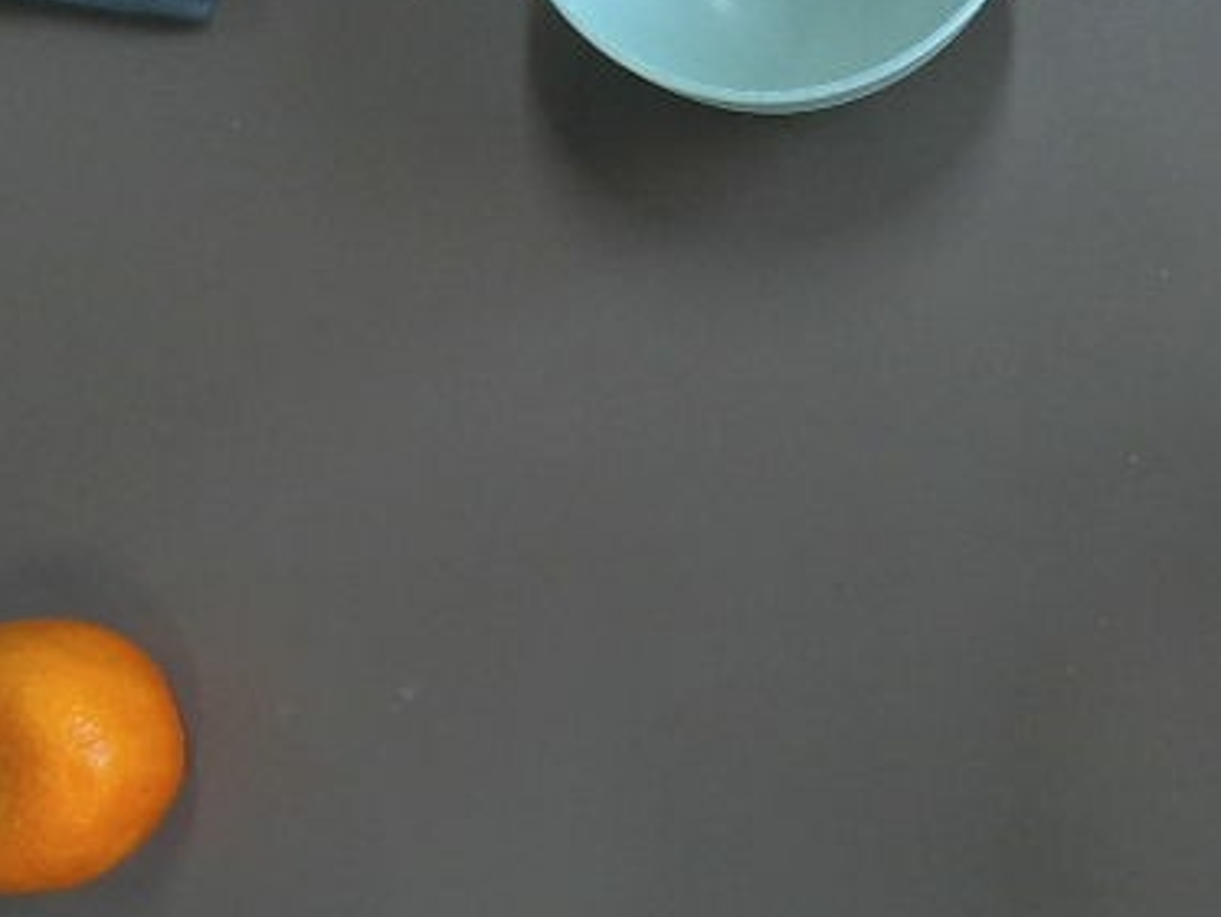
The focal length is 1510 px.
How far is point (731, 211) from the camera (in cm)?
42.2
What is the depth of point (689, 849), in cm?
41.4
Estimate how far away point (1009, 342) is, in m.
0.413
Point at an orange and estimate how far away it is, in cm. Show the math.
Pixel: (34, 731)
Opposite edges: (31, 620), (31, 892)
Size in pixels = 892 - 620 = 272 px
Physical size: about 7.0 cm
Depth = focal length * physical size / size in pixels = 1510 * 7.0 / 272 = 38.9 cm
